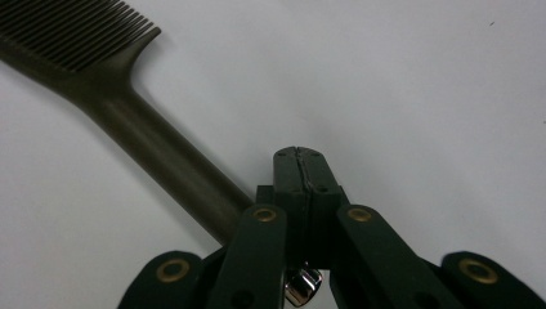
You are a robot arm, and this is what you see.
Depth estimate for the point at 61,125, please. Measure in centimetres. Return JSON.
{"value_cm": 11.1}
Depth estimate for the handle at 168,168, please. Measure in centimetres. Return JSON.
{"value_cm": 8.5}
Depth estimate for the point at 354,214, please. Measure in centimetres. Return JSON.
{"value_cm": 7.2}
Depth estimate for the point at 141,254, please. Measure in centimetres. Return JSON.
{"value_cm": 10.5}
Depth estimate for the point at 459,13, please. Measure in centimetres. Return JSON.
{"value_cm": 15.1}
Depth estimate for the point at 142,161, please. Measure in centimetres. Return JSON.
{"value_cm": 8.7}
